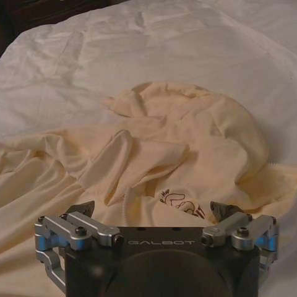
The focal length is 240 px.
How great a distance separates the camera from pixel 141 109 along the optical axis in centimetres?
52.8

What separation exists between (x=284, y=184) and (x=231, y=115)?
0.127 meters

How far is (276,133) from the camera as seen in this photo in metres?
0.395

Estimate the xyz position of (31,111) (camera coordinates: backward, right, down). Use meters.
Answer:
(-0.680, -0.334, -0.107)

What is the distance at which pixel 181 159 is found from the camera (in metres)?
0.381

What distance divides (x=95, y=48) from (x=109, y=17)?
0.480 m

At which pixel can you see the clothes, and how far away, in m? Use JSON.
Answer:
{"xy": [163, 142], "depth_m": 0.420}

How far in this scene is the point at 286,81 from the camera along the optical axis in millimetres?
474

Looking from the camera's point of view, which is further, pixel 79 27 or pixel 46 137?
pixel 79 27

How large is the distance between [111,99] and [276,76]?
35.9 cm

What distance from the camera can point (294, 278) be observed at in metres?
0.244

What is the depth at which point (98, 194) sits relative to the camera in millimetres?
381

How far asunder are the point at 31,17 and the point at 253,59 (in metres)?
3.000

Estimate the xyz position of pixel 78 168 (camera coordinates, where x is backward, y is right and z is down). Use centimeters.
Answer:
(-42.8, -12.5, 3.6)

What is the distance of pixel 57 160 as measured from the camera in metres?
0.469

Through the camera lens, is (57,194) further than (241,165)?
Yes

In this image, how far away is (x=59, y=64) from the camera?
2.960 ft
